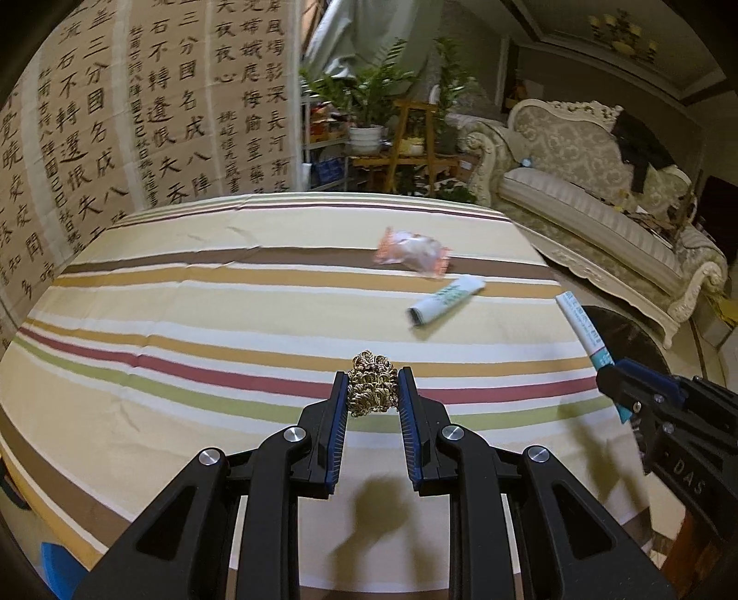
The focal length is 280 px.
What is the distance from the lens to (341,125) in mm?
1221

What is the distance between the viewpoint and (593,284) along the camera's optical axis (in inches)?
53.21

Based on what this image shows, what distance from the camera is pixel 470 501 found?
5.0 centimetres

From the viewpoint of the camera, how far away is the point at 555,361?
19.3cm

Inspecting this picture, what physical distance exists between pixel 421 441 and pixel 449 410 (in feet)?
0.324

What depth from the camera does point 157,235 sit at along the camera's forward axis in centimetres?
32.2

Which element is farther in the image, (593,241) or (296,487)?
(593,241)

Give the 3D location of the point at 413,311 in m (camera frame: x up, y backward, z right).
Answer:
(-0.001, -0.213, 0.031)

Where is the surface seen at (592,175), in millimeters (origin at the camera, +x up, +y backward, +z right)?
(934, -1346, 1521)

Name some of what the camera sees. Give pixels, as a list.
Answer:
- gold wire scourer (371, 386)

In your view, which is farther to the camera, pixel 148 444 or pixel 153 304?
pixel 153 304

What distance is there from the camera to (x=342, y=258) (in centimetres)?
28.1

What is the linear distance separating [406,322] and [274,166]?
0.978m

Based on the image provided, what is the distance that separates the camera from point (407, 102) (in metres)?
0.953

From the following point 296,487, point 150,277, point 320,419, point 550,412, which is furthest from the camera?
point 150,277

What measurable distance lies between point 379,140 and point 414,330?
1177 mm

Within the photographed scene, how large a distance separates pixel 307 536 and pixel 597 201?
1760 millimetres

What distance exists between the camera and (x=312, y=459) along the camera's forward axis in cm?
7.0
